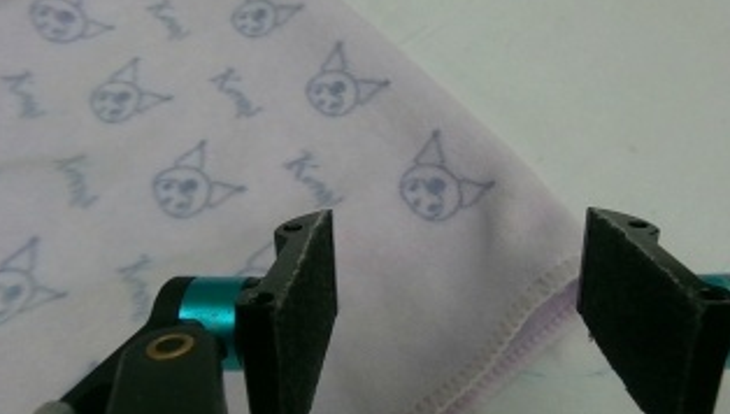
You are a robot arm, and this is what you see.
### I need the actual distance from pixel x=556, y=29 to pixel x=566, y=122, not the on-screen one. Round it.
5 cm.

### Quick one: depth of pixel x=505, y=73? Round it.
18 cm.

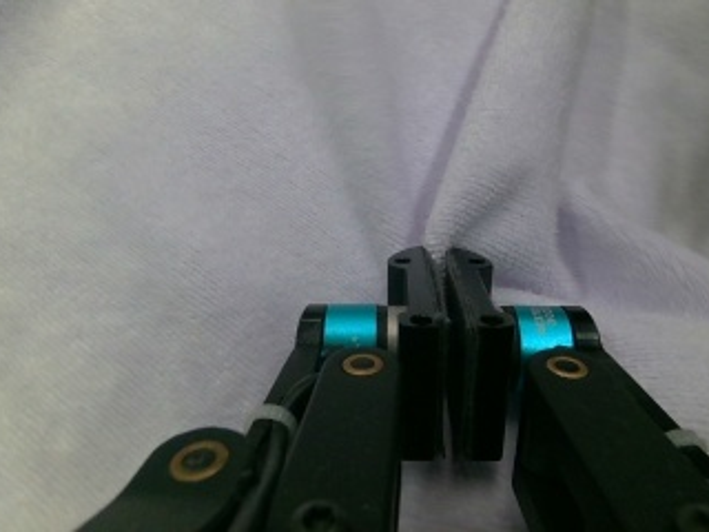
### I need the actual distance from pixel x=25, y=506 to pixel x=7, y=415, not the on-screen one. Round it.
2 cm.

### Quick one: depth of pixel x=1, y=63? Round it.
15 cm.

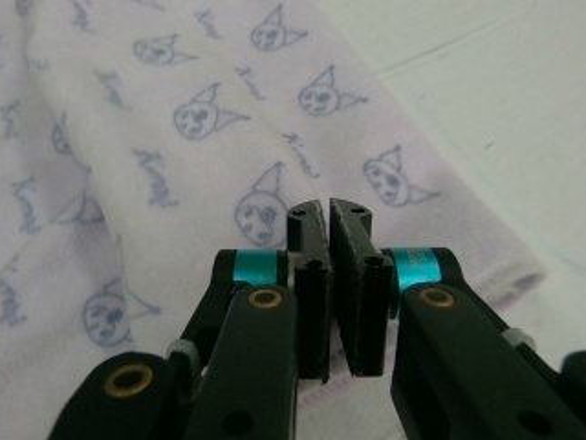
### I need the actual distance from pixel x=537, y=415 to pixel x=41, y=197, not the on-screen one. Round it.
19 cm.

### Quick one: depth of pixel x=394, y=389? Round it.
8 cm.

